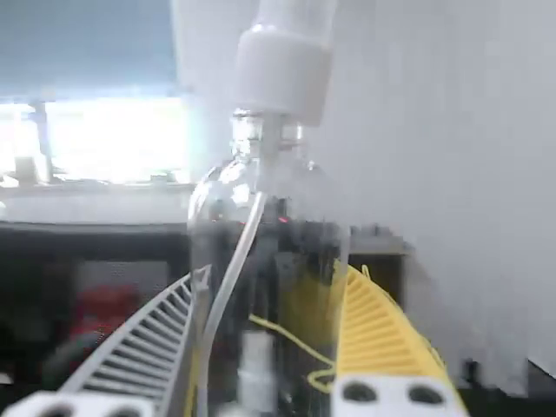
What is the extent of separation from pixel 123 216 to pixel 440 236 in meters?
1.46

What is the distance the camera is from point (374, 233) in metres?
1.67

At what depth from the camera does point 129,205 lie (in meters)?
1.97

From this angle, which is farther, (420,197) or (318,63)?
(420,197)

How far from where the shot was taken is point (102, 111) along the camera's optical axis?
80.16 inches

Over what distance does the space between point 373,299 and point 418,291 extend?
162.6 cm

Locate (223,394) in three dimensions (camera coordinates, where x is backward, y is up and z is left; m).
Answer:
(-0.128, -0.061, 0.014)

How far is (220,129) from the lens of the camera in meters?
1.92

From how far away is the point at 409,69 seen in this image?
161.6cm

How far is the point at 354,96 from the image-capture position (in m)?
1.70

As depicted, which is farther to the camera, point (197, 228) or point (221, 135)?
point (221, 135)

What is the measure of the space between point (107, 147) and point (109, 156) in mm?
51

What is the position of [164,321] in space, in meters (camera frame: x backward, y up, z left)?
(-0.125, -0.037, 0.033)

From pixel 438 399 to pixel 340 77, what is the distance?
1.74 meters

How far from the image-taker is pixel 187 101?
195.0 cm

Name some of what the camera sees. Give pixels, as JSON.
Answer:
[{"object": "clear bottle", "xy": [265, 216]}]

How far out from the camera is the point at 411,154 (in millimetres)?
1617
